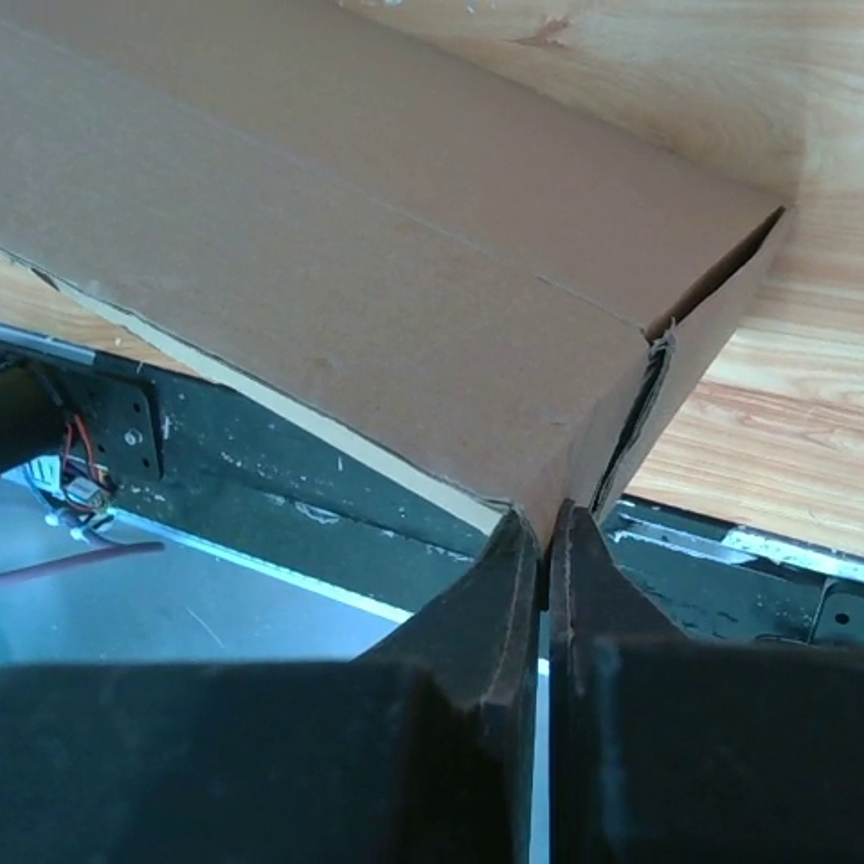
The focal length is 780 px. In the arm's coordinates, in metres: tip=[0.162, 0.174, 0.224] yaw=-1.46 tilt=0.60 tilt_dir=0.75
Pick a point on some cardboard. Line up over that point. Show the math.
Cardboard: pixel (414, 252)
Going straight down, the gripper lands at: (725, 286)
Gap right in the picture ≈ -0.045 m
Gap up in the picture ≈ 0.041 m
Picture right, in the arm's axes = (cos(yaw), sin(yaw)) = (cos(-1.46), sin(-1.46)) = (0.111, -0.994)
Picture up, in the arm's axes = (-sin(yaw), cos(yaw)) = (0.994, 0.111)
Move = gap right · picture right + gap up · picture up = -0.045 · (0.111, -0.994) + 0.041 · (0.994, 0.111) = (0.036, 0.049) m
Goal = tip + move = (0.162, 0.174) + (0.036, 0.049) = (0.198, 0.223) m
Distance to move = √(0.036² + 0.049²) = 0.061 m
Already lined up (within 0.02 m)? 0.061 ≥ 0.02, so no
